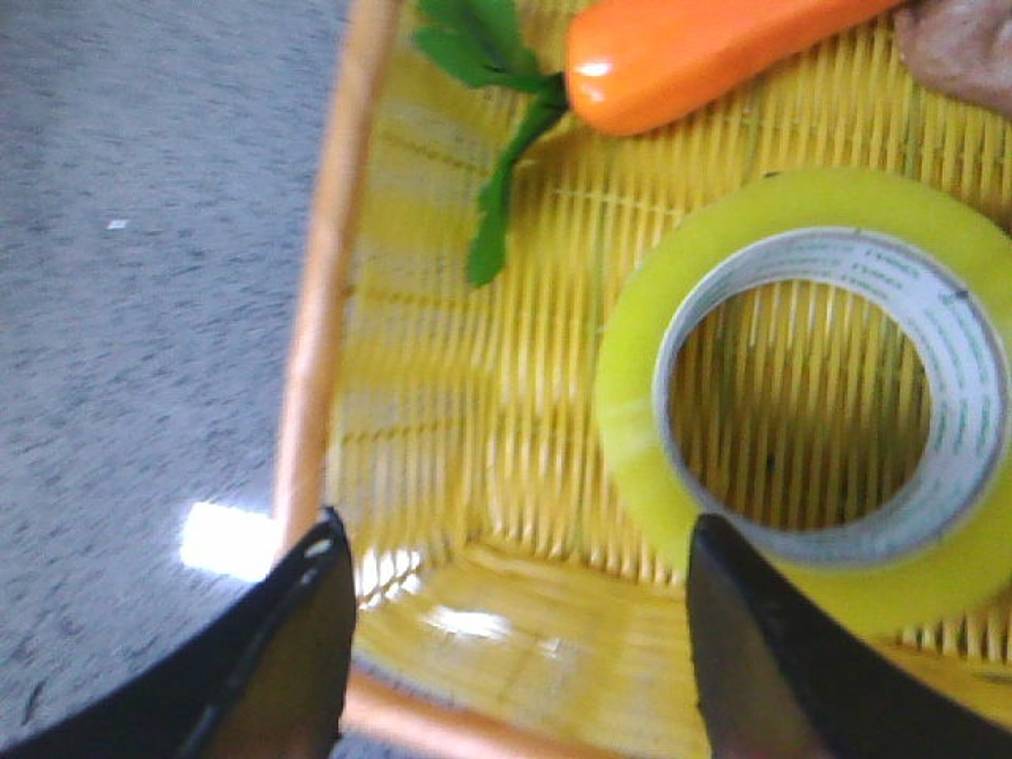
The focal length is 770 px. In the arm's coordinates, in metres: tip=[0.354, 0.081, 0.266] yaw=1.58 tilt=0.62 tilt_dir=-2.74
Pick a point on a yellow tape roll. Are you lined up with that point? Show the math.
Yellow tape roll: at (876, 236)
Going straight down, the gripper lands at: (629, 544)
Gap right in the image: about 0.073 m
Gap up in the image: about 0.076 m
Image right, in the arm's axes = (cos(yaw), sin(yaw)) = (cos(1.58), sin(1.58)) = (-0.009, 1.000)
Image up, in the arm's axes = (-sin(yaw), cos(yaw)) = (-1.000, -0.009)
Move = gap right * image right + gap up * image up = 0.073 * (-0.009, 1.000) + 0.076 * (-1.000, -0.009) = (-0.077, 0.072) m
Target = tip + move = (0.354, 0.081) + (-0.077, 0.072) = (0.277, 0.153) m
Distance to move = sqrt((-0.077)^2 + 0.072^2) = 0.105 m
Lined up (within 0.02 m)? 0.105 >= 0.02, so no
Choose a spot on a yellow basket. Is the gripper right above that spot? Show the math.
Yellow basket: at (517, 601)
Going straight down, the gripper lands at: (629, 544)
Gap right in the image: about -0.031 m
Gap up in the image: about -0.015 m
Image right, in the arm's axes = (cos(yaw), sin(yaw)) = (cos(1.58), sin(1.58)) = (-0.009, 1.000)
Image up, in the arm's axes = (-sin(yaw), cos(yaw)) = (-1.000, -0.009)
Move = gap right * image right + gap up * image up = -0.031 * (-0.009, 1.000) + (-0.015) * (-1.000, -0.009) = (0.015, -0.031) m
Target = tip + move = (0.354, 0.081) + (0.015, -0.031) = (0.369, 0.050) m
Distance to move = sqrt(0.015^2 + (-0.031)^2) = 0.034 m
Lined up (within 0.02 m)? 0.034 >= 0.02, so no
